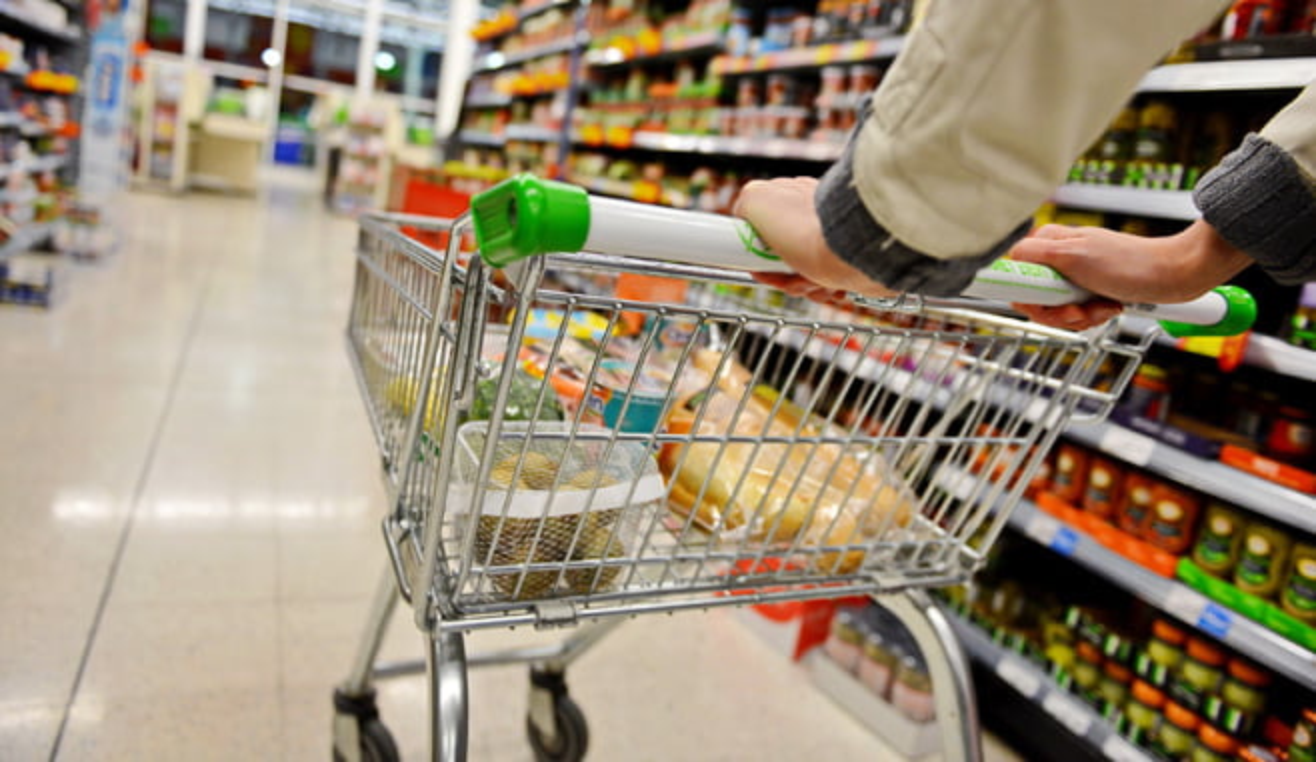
**Give me the direct distance from the point at (883, 567) to the shopping cart handle at (741, 247).**
Looks like 0.429 metres.

**Measure the straight-line distance from the packaged bread at (779, 475) to the plastic food container at (551, 507).**
0.203 metres or so.

**distance the point at (475, 611) and the point at (693, 503)**
My estimate is 0.237 metres.

**Depth check: which is nearer the camera, the plastic food container or the shopping cart handle at (741, 247)?**
The shopping cart handle is closer to the camera.

**Find the distance between the point at (883, 567) and the camera.**
The point at (883, 567) sits about 1.061 metres away.

**For the point at (929, 83) and the point at (693, 503), which is farther from the camera?**
That would be the point at (693, 503).

**Work out how far the packaged bread at (779, 475) is from the camera's viewpoint.**
Roughly 0.978 metres.

